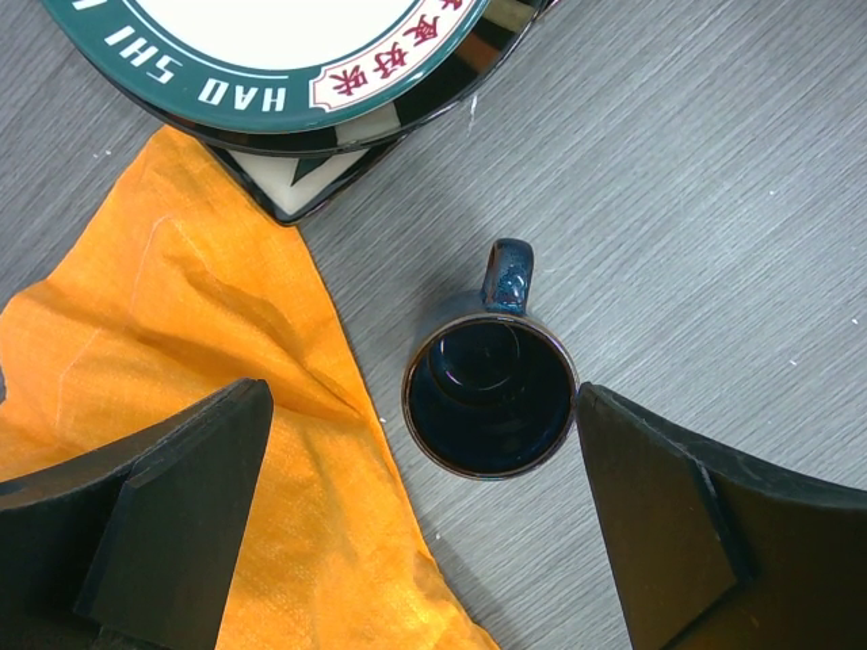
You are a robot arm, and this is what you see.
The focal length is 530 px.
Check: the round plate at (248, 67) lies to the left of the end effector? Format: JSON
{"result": true}
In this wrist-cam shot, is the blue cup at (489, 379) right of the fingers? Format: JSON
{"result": true}
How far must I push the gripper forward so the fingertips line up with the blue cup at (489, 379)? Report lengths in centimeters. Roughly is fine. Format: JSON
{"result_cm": 6}
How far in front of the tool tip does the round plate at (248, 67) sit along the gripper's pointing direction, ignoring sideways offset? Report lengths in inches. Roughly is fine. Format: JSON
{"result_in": 5}
